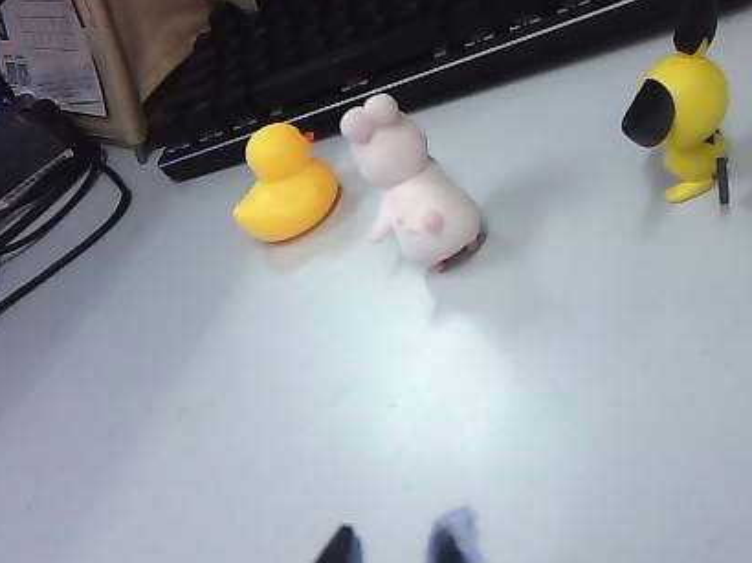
[request] What width must the gripper clear to close on the duck near (283, 182)? [centimetres]
[reply] 4.5 cm
[request] Q: distance between the duck near (283, 182) and the pink rabbit near (413, 204)? [centimetres]
[reply] 9.4 cm
[request] Estimate the camera's range to the duck near (283, 182). [centimetres]
[reply] 37.6 cm
